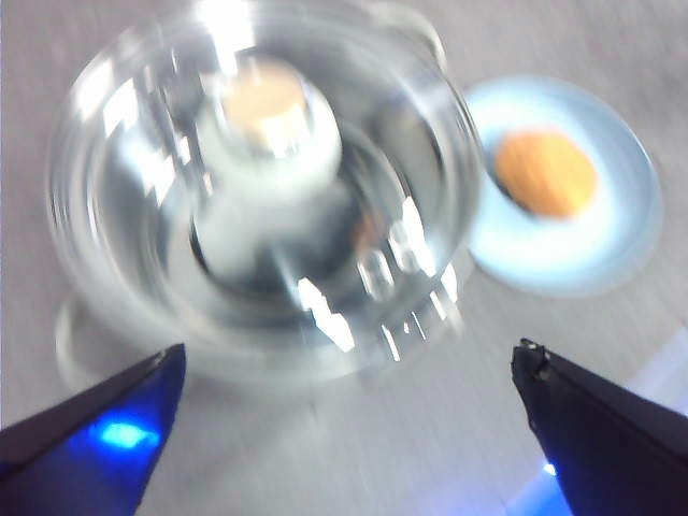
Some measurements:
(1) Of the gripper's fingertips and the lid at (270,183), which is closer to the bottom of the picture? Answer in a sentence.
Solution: The gripper's fingertips are nearer the bottom of the picture than the lid at (270,183).
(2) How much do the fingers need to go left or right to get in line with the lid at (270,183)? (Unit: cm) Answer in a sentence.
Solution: Taken left-right from the claw, the lid at (270,183) is located 4.3 cm left.
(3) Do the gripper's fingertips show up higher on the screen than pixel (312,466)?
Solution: Yes.
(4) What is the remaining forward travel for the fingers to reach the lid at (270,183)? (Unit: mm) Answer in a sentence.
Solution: The forward distance from the fingertips along the gripper's axis to the lid at (270,183) is 137 mm.
